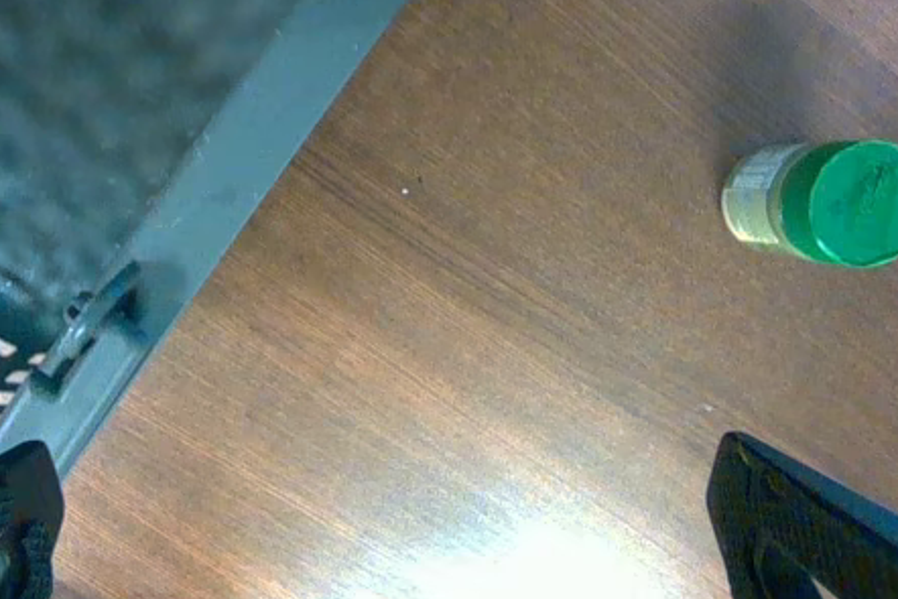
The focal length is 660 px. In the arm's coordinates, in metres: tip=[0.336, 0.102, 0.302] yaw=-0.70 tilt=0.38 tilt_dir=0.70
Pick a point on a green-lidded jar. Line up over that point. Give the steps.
Green-lidded jar: at (823, 202)
Going straight down, the gripper lands at: (353, 255)
Offset right in the image ~ 0.240 m
Offset up in the image ~ 0.038 m
Image right, in the arm's axes = (cos(yaw), sin(yaw)) = (cos(-0.70), sin(-0.70)) = (0.765, -0.644)
Image up, in the arm's axes = (-sin(yaw), cos(yaw)) = (0.644, 0.765)
Move = offset right * image right + offset up * image up = 0.240 * (0.765, -0.644) + 0.038 * (0.644, 0.765) = (0.208, -0.125) m
Goal = tip + move = (0.336, 0.102) + (0.208, -0.125) = (0.544, -0.023) m
Length of the move = sqrt(0.208**2 + (-0.125)**2) = 0.243 m
Lined up before moving (within 0.02 m)? 0.243 >= 0.02, so no
